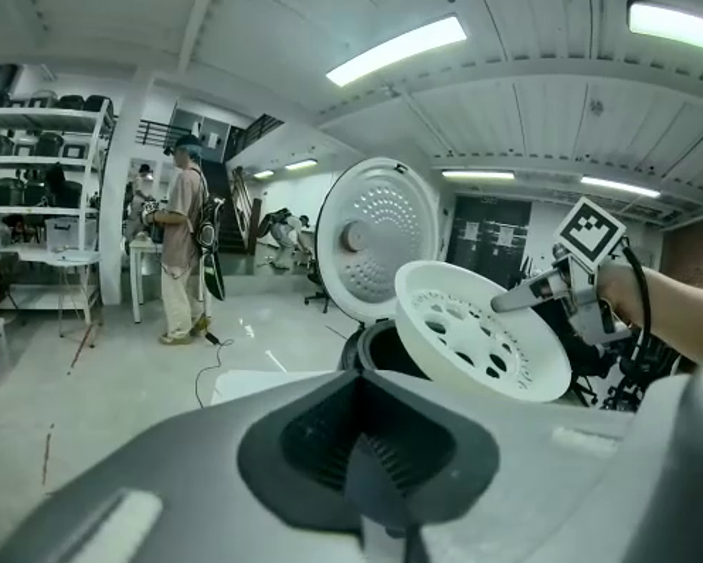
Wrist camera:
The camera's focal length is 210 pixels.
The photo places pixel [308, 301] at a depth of 10.0 ft.
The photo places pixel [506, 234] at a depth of 13.7 ft.
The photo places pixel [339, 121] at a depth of 8.2 ft.
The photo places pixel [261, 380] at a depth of 1.5 ft.
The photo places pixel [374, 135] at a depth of 10.1 ft.
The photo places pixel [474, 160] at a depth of 9.8 ft.
